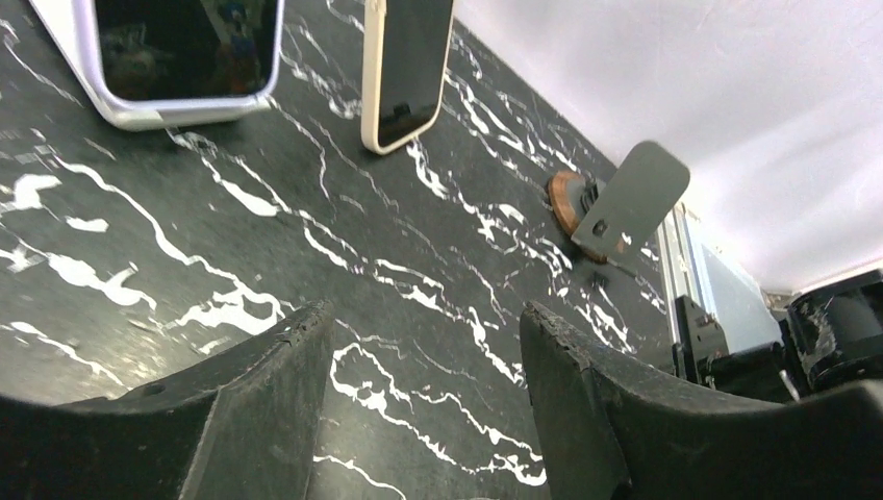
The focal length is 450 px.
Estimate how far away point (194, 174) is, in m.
0.200
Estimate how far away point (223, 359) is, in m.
0.091
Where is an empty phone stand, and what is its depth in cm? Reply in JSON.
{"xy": [630, 199], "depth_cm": 36.5}
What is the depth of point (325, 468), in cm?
17.3
